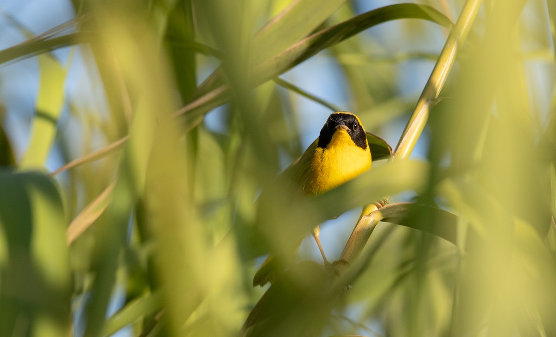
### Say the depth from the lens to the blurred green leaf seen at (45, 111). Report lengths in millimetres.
Approximately 499 millimetres.

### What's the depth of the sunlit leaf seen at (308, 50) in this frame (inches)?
Approximately 17.5 inches.

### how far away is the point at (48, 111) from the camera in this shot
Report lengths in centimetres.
Approximately 50.0 centimetres.

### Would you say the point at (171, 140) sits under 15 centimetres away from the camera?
Nope.

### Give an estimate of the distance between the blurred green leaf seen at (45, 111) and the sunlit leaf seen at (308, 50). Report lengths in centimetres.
Approximately 18.8 centimetres.

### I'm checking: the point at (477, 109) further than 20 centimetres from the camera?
Yep.

